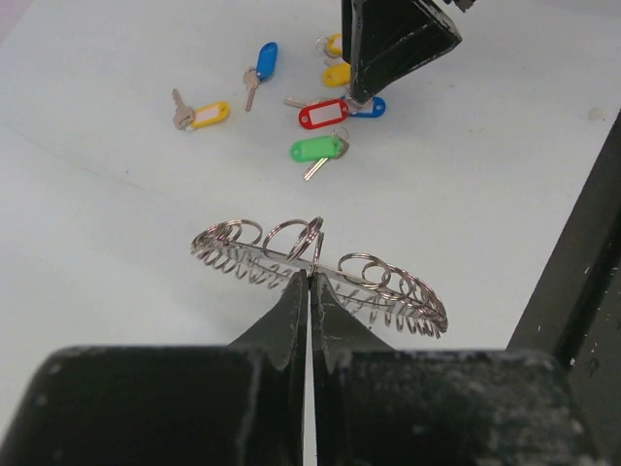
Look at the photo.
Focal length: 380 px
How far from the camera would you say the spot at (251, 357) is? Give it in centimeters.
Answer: 4 cm
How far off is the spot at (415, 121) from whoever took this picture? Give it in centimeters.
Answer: 35 cm
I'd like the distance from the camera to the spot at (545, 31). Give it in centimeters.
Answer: 35 cm
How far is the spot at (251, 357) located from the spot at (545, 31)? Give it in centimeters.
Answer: 44 cm
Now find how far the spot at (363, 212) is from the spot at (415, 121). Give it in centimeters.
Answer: 10 cm
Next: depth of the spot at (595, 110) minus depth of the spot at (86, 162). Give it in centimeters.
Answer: -9 cm
